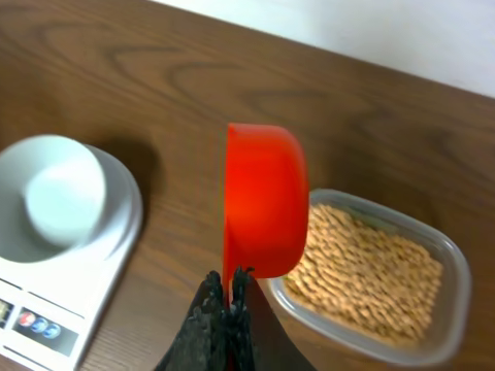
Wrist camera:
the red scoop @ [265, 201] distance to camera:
103 millimetres.
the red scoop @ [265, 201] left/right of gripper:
Right.
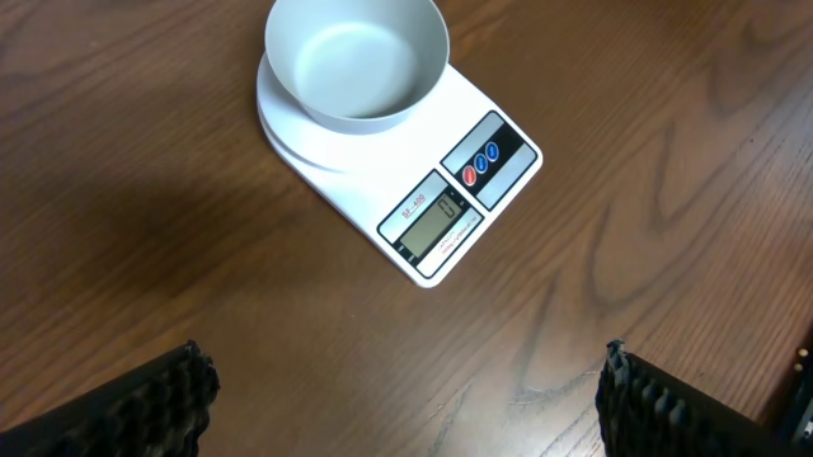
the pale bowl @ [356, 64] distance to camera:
316 millimetres.
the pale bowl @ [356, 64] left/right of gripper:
Left.
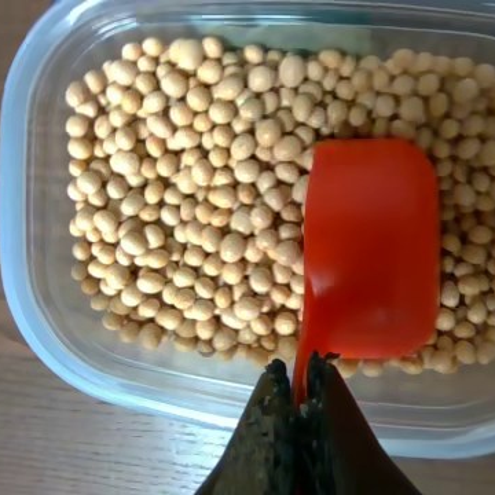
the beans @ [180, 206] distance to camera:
134 millimetres.
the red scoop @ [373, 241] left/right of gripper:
Right.
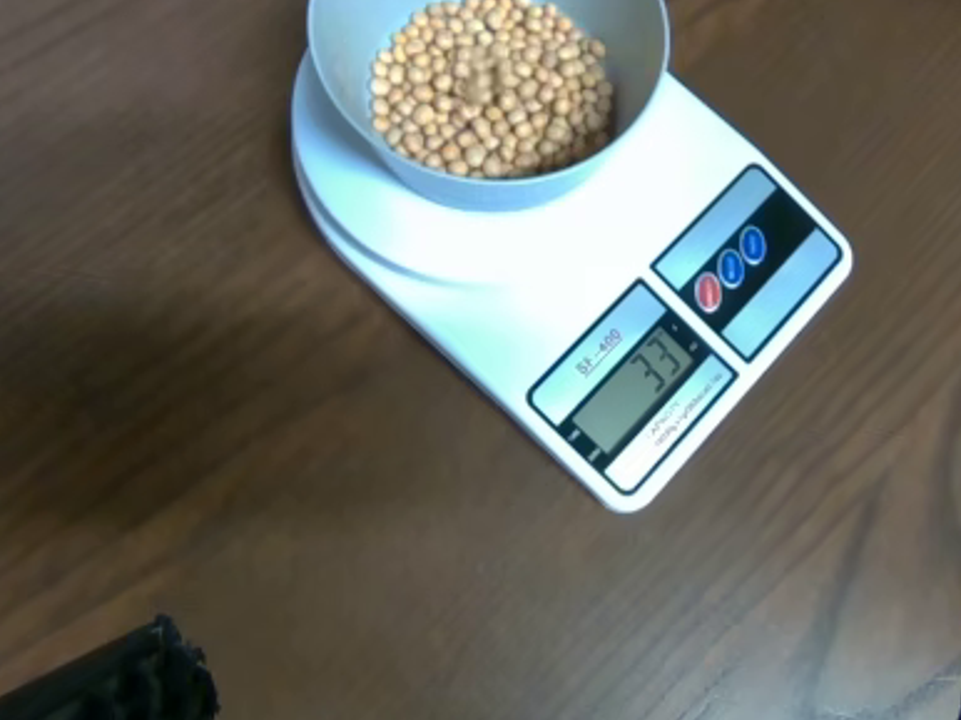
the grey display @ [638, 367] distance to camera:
315 millimetres.
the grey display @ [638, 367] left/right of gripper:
Right.
